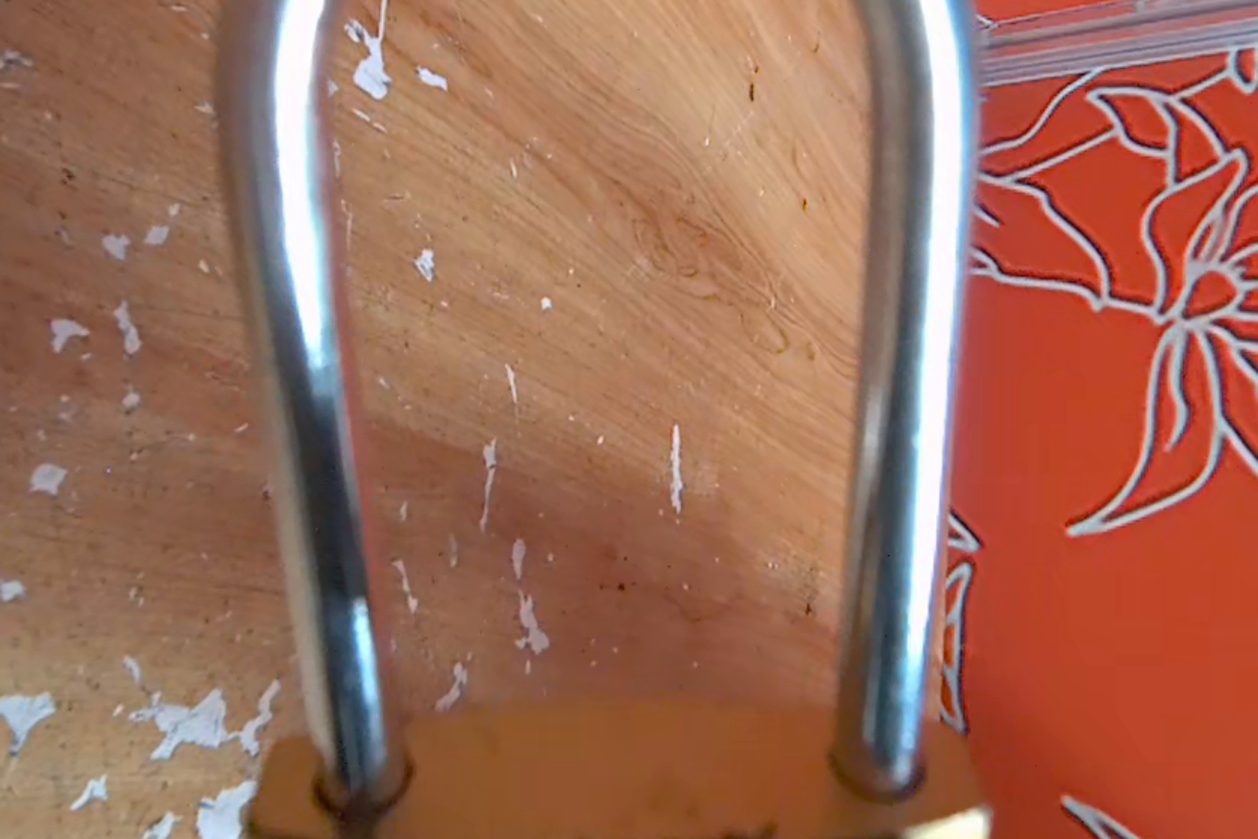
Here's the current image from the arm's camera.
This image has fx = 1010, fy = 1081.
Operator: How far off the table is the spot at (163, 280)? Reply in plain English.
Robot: Measured up from the table, the spot at (163, 280) is at 0.0 centimetres.
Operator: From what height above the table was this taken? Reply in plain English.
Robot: The lens's height over the table is 17.0 centimetres.
